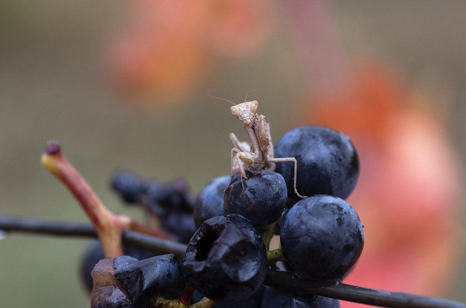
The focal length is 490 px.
Camera distance of the praying mantis at (257, 144)?
(A) 8 cm (B) 15 cm

A

Camera distance of the grape stem at (93, 204)?
(A) 10 cm (B) 3 cm (C) 5 cm

A

Is the dark purple grape at (322, 237) at less than 3 cm from the camera?
(A) No (B) Yes

A

Estimate the distance from the camera to pixel (243, 238).
(A) 7 cm (B) 23 cm (C) 12 cm

A

From the viewpoint of this shot, is pixel (201, 260) under 4 cm away?
(A) No (B) Yes

A

I'd like the distance from the camera to pixel (331, 237).
(A) 7 cm (B) 15 cm

A

does the camera sit more than 4 cm from pixel (199, 249)
(A) Yes (B) No

A

